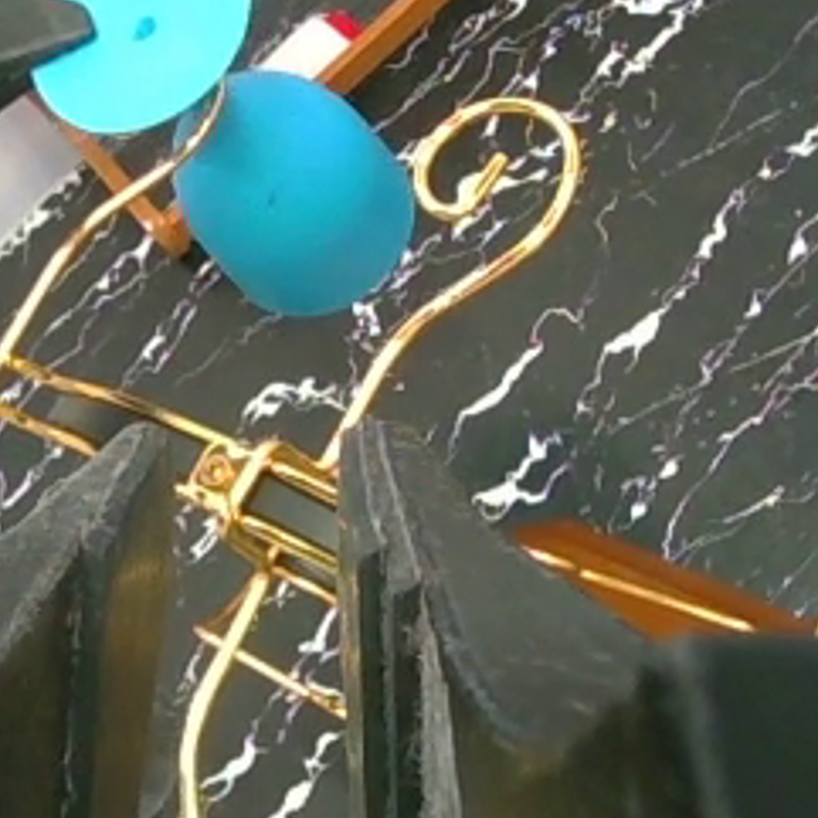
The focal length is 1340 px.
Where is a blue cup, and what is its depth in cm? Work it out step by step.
Location: (293, 195)
Edge pixels: (222, 264), (366, 120)
Size in the image = sqrt((366 - 222)**2 + (264 - 120)**2) = 204 px
True size ~ 7.5 cm
Distance from the camera = focal length * true size / size in the image = 1340 * 7.5 / 204 = 49.3 cm
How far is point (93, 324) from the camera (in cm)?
77.9
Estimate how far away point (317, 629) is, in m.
0.614
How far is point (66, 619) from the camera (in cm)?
9.0
